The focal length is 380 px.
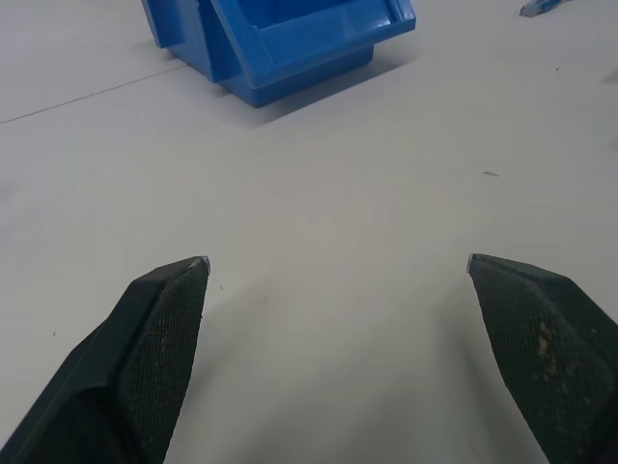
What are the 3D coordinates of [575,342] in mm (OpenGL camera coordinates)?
(44, -18, -62)

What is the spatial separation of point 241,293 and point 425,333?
0.194 ft

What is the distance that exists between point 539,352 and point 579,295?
0.52 inches

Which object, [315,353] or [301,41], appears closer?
[315,353]

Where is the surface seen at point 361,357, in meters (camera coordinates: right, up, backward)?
(0.015, -0.035, -0.108)

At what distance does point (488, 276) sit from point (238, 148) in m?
0.140

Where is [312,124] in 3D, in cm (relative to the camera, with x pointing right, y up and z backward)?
(0.2, 6.0, -20.8)

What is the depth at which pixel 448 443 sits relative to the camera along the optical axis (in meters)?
0.090

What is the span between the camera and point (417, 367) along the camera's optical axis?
0.104 m

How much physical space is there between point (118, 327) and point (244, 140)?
0.491ft

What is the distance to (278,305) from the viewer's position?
123mm

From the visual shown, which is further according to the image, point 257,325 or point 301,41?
point 301,41

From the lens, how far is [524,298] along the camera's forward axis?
0.076 m

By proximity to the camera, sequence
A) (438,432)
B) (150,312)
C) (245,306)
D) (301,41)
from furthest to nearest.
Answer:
(301,41), (245,306), (438,432), (150,312)

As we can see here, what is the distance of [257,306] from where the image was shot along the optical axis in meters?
0.123

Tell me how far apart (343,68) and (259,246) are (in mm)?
155

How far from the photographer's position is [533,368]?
72 millimetres

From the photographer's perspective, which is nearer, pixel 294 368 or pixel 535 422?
pixel 535 422

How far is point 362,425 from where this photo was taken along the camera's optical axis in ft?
0.312

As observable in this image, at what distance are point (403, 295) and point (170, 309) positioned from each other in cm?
7.3

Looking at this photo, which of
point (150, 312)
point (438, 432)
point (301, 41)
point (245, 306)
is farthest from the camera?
point (301, 41)

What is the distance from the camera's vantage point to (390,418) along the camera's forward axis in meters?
0.096

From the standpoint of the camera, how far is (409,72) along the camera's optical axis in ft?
0.806
